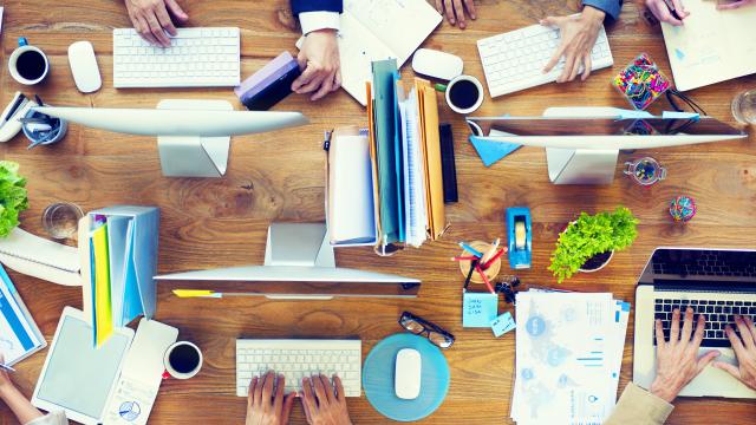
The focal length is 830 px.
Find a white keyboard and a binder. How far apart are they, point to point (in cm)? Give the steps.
White keyboard: at (529, 58), depth ≈ 177.2 cm
Binder: at (388, 169), depth ≈ 147.8 cm
Gap in the image plane ≈ 39.8 cm
Depth gap = 177.2 − 147.8 = 29.4 cm
Total distance = √(gap in the image plane² + depth gap²) = √(39.8² + 29.4²) = 49.5 cm
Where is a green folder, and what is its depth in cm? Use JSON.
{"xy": [389, 149], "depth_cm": 147.7}
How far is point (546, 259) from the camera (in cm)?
178.2
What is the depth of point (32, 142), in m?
1.760
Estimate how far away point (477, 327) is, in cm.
178.3
